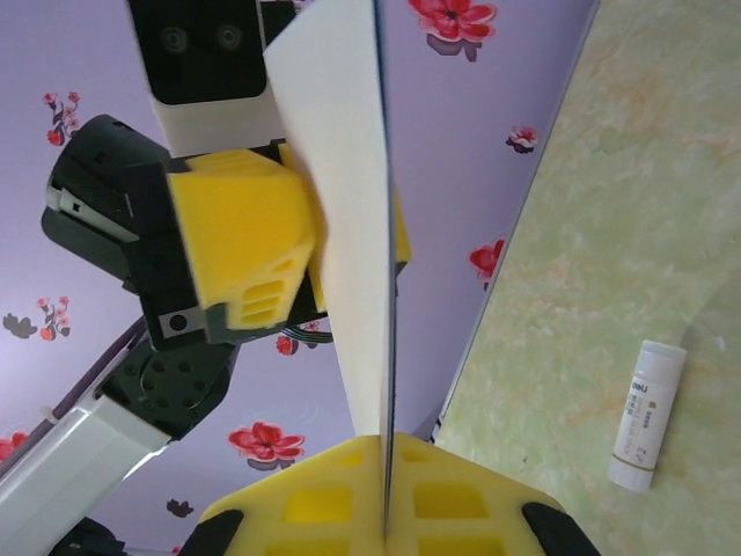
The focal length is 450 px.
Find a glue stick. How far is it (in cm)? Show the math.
Position in the image: (657, 373)
Opposite edges: (625, 487), (665, 344)
Apparent size = √((665 − 625)² + (487 − 344)²) = 148 px
Actual size ≈ 9.7 cm
Depth = focal length × actual size / apparent size = 450 × 9.7 / 148 = 29.5 cm
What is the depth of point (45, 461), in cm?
26.7
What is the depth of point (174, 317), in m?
0.165
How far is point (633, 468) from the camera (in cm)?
29.1
